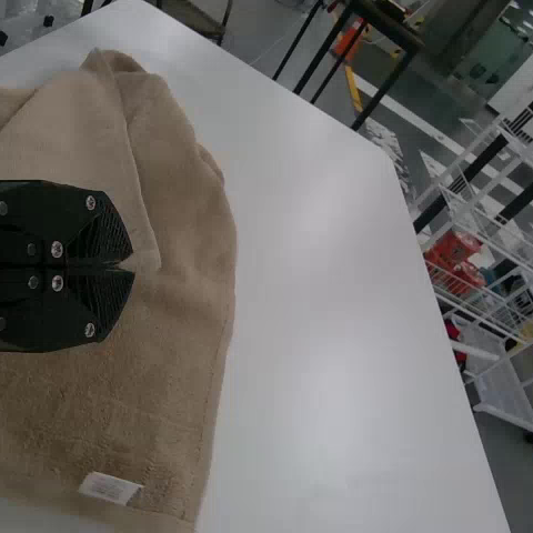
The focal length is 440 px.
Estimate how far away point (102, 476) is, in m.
0.23
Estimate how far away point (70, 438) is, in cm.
23.2
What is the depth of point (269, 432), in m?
0.32
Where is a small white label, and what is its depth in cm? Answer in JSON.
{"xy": [111, 488], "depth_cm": 23.2}
